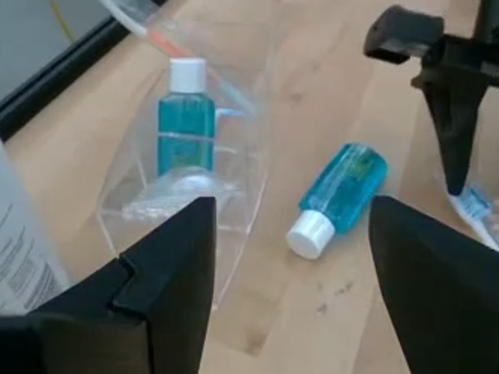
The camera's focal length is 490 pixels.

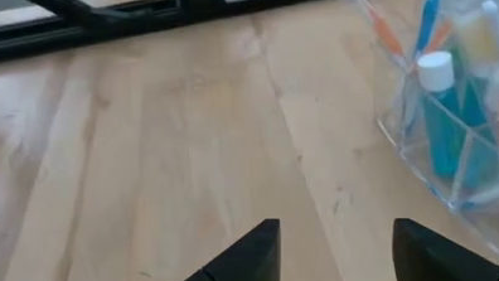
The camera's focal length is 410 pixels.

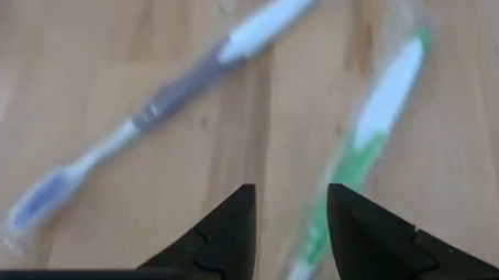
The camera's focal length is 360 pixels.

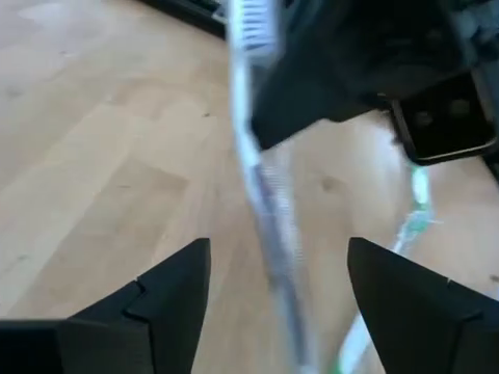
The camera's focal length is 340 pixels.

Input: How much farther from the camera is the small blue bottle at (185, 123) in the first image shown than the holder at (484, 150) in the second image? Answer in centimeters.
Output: 4.3 cm.
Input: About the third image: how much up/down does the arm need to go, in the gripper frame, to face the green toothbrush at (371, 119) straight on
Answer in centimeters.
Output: Up by 0.9 cm.
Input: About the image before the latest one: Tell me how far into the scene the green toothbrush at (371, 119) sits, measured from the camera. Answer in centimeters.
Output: 15.3 cm.
